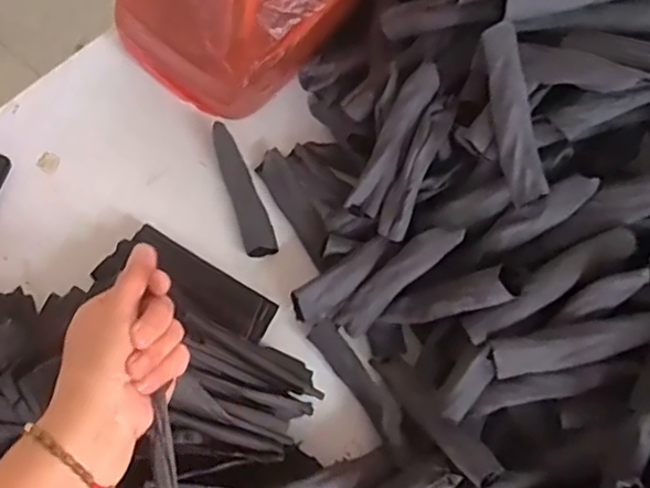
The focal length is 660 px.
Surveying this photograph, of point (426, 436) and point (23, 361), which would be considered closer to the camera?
point (23, 361)

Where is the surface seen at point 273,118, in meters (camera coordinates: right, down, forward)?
(-0.061, -0.142, 0.744)

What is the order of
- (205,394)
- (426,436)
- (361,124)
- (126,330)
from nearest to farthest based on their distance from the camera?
(126,330)
(205,394)
(426,436)
(361,124)

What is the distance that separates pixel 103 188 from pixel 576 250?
47.0 cm

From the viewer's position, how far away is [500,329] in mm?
600

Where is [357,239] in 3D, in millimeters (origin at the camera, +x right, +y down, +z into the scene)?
(29, -5, 672)

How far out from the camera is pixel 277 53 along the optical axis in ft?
2.195

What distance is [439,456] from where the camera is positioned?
61.1 cm

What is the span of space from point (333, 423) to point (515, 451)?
6.37 inches

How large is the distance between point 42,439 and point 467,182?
449mm

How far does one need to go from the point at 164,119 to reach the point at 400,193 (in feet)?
0.939

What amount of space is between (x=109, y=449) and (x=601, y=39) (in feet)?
1.699

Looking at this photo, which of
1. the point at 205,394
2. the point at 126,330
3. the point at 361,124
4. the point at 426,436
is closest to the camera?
the point at 126,330

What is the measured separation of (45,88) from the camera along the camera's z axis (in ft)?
2.369

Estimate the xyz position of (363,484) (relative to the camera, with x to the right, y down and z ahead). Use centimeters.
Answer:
(3.0, 20.6, 58.8)

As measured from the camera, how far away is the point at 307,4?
2.206 ft

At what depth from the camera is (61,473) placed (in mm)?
358

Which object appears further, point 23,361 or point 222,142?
point 222,142

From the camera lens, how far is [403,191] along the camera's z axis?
0.637 meters

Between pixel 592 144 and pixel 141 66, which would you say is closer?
pixel 592 144

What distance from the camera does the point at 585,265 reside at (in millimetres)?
582

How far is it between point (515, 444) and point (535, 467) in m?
0.026

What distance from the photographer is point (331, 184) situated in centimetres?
73.1
